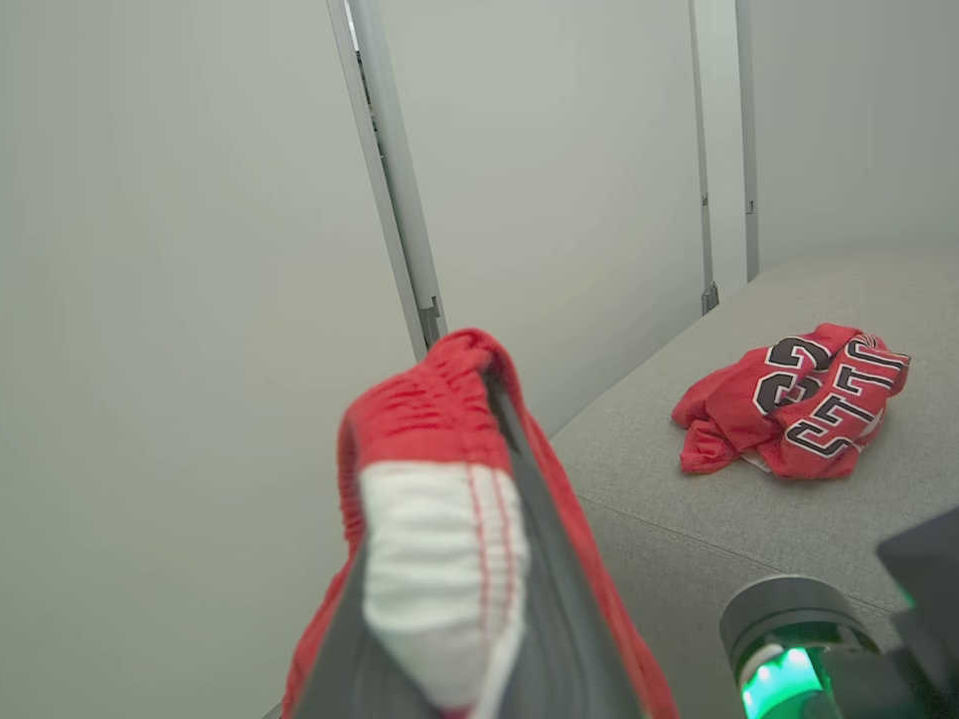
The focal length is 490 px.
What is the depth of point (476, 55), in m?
0.77
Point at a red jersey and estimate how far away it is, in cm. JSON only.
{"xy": [795, 400], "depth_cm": 42.6}
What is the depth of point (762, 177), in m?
1.31
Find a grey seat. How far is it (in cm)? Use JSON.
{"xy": [936, 468], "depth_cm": 38.6}
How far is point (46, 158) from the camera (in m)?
0.42
